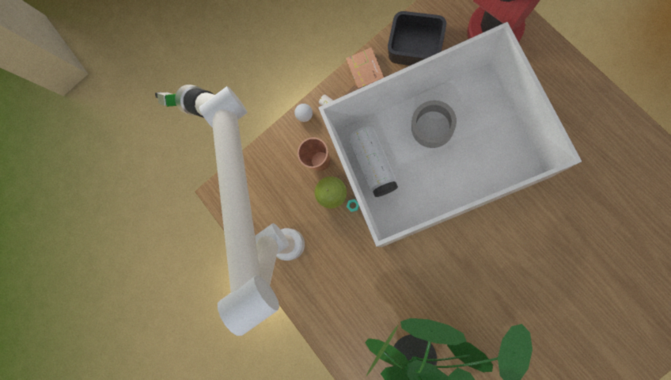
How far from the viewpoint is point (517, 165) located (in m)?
0.961

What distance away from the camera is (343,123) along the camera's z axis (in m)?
1.007

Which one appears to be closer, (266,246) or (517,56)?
(266,246)

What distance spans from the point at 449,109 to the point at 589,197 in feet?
1.148

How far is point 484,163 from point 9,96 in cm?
208.1

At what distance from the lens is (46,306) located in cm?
178.2

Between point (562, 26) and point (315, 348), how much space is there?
56.67 inches

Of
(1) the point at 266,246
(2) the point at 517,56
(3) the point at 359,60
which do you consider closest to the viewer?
(1) the point at 266,246

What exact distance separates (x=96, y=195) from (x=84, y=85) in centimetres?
49.6

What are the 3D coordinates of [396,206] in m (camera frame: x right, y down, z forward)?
(0.140, 0.037, 0.991)

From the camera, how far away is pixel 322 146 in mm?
983

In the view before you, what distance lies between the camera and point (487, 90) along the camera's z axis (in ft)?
3.260

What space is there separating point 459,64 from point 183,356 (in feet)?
4.711

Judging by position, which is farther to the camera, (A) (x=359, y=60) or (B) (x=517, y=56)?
(A) (x=359, y=60)

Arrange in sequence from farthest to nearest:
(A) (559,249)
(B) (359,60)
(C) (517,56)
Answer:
(B) (359,60), (A) (559,249), (C) (517,56)

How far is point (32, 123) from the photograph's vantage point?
1.914 metres

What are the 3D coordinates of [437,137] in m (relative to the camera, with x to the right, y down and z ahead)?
(0.233, -0.121, 0.998)

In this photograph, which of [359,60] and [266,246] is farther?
[359,60]

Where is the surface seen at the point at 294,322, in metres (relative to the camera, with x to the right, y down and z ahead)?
(-0.093, 0.303, 0.995)

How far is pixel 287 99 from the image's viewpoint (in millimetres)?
1735

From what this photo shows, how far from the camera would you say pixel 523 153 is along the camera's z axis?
3.156ft

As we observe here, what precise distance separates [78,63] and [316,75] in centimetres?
105.2

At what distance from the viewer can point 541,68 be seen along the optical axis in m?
0.984
